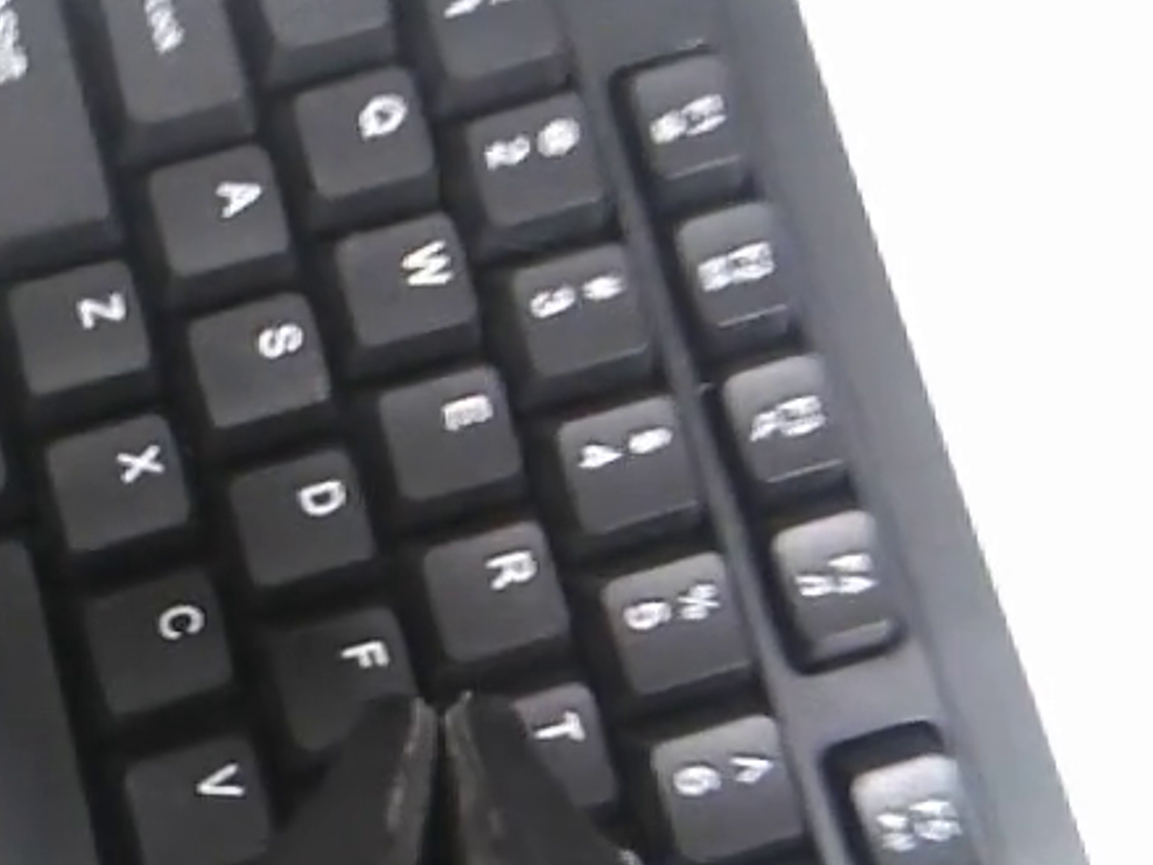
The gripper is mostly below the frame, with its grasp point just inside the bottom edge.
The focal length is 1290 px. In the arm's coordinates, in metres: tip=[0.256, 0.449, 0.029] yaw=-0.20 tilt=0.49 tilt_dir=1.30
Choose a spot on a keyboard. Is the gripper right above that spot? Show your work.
Keyboard: pixel (242, 328)
Spot straight below the gripper: (423, 827)
Error right in the image ≈ -0.023 m
Error up in the image ≈ 0.057 m
Image right, in the arm's axes = (cos(yaw), sin(yaw)) = (cos(-0.20), sin(-0.20)) = (0.980, -0.199)
Image up, in the arm's axes = (-sin(yaw), cos(yaw)) = (0.199, 0.980)
Move = error right · image right + error up · image up = -0.023 · (0.980, -0.199) + 0.057 · (0.199, 0.980) = (-0.011, 0.060) m
New position = tip + move = (0.256, 0.449) + (-0.011, 0.060) = (0.245, 0.509) m
Distance to move = √((-0.011)² + 0.060²) = 0.061 m
Lined up (within 0.02 m)? 0.061 ≥ 0.02, so no
